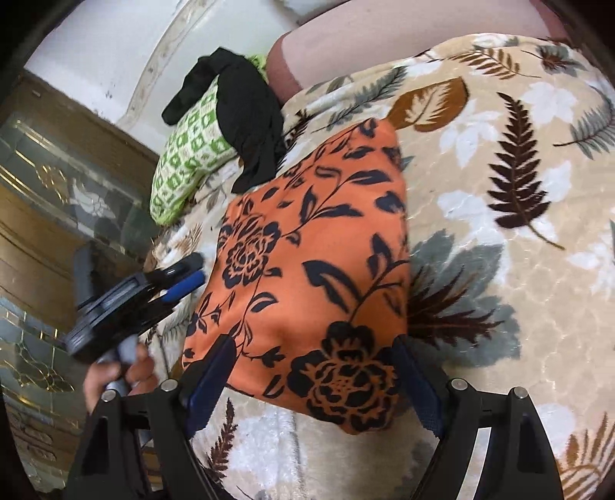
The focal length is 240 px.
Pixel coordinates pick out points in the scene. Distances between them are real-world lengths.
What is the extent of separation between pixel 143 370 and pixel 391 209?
0.26 metres

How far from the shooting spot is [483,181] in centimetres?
16.5

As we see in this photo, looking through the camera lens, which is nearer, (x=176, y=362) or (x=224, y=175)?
(x=176, y=362)

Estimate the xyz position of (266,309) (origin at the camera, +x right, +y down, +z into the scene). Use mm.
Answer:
(-32, 27, 166)

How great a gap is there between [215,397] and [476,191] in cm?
24.3

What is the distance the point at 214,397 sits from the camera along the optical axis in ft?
0.27

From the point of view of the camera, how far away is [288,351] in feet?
0.49

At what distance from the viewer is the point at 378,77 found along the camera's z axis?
30.7 cm

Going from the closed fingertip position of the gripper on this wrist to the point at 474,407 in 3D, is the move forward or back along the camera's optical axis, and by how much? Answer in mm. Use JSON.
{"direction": "back", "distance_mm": 75}

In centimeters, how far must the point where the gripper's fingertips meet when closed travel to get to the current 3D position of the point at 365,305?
3.6

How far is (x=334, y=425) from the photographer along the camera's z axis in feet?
0.51

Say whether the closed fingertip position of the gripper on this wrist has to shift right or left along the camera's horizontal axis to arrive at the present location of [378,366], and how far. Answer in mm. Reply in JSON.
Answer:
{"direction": "right", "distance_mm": 38}

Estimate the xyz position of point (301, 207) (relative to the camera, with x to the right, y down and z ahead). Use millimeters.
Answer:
(-9, -55, 200)

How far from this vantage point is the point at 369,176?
173mm

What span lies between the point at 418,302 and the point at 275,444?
0.582 feet

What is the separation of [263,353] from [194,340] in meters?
0.12

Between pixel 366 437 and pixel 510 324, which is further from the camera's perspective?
pixel 366 437

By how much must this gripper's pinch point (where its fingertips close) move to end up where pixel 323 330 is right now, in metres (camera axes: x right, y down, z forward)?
(0.006, 0.000, 0.013)

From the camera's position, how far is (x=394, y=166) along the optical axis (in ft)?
0.58

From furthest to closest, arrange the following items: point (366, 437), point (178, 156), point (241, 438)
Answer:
point (178, 156), point (241, 438), point (366, 437)

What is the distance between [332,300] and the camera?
0.15 m

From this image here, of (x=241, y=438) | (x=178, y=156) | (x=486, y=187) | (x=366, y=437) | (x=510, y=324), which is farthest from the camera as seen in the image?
(x=178, y=156)

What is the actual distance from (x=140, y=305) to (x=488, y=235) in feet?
1.16

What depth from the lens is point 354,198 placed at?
0.17 metres

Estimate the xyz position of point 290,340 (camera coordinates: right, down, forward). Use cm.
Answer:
(-1.4, 4.5, 15.0)

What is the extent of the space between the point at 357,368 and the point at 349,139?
0.659 feet

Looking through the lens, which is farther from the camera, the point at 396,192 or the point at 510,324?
the point at 396,192
